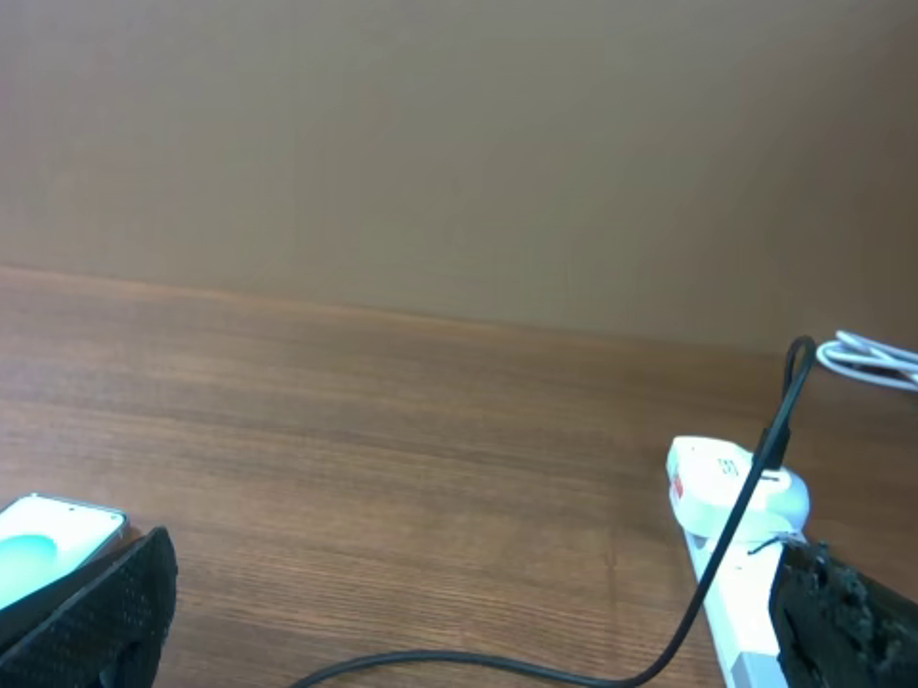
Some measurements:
<question>What distance is the phone from the camera at, in inches? Format: JSON</question>
<answer>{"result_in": 12.6}</answer>
<question>sideways move needed to align with the phone, in inches? Format: JSON Use signs: + is right.</question>
<answer>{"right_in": -8.9}</answer>
